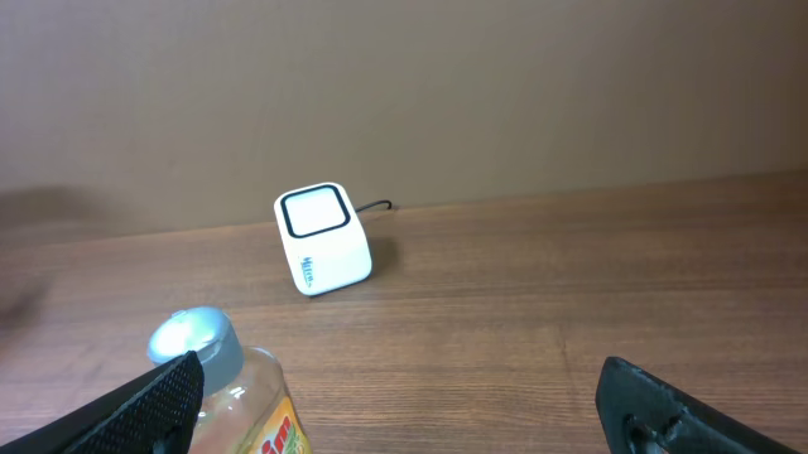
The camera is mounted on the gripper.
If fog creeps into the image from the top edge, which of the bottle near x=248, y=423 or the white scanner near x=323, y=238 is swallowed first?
the white scanner

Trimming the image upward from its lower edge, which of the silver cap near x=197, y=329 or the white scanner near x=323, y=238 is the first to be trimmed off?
the silver cap

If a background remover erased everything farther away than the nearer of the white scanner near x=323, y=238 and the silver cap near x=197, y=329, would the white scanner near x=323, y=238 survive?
no

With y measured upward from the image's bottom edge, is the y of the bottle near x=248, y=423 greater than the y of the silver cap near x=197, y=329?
no

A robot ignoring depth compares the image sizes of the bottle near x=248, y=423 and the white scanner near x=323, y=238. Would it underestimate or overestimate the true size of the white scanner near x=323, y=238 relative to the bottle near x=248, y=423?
underestimate

